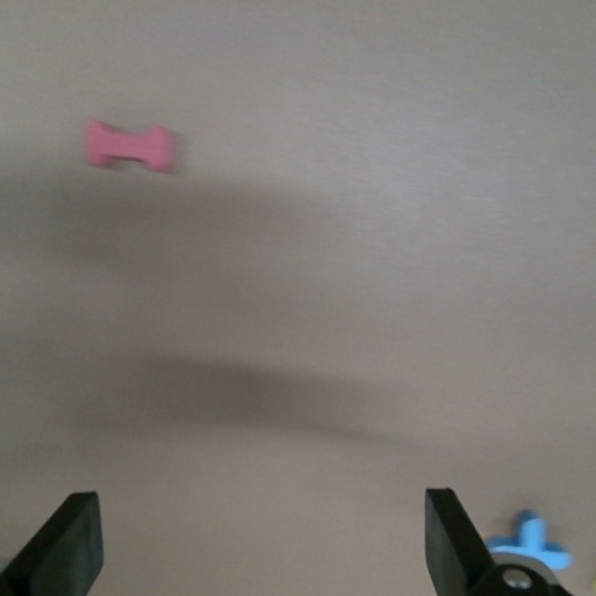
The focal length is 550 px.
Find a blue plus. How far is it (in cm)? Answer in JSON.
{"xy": [529, 544], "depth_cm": 26.1}
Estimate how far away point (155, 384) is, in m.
0.242
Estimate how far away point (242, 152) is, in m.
0.223
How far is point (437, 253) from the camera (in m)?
0.235
